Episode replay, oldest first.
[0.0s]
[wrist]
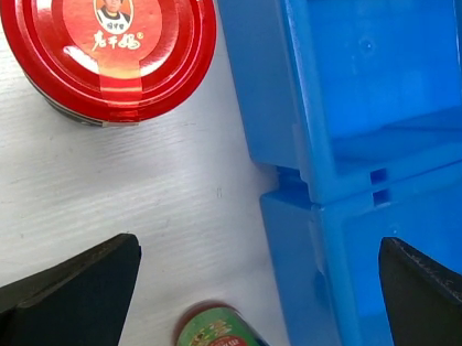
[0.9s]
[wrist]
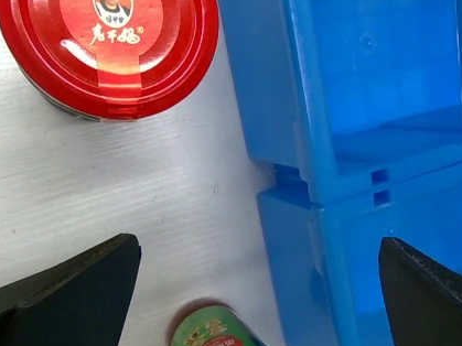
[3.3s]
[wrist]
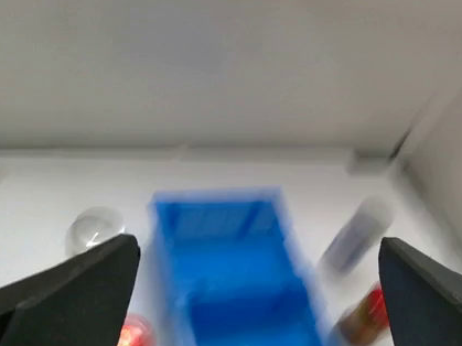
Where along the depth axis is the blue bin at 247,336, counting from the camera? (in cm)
65.7 centimetres

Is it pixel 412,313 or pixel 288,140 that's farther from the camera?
pixel 288,140

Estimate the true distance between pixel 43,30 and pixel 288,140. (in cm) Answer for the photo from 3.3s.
50.8 centimetres

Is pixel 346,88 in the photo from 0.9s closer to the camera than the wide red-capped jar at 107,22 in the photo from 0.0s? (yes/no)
no

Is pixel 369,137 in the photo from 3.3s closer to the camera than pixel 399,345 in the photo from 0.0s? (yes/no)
no

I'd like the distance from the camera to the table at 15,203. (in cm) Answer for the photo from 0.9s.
25.7 centimetres

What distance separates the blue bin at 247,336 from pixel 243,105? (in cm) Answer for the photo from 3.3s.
41.4 centimetres

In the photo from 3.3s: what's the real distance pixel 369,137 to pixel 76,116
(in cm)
63.4 centimetres

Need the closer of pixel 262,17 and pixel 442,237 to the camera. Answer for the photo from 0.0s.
pixel 262,17

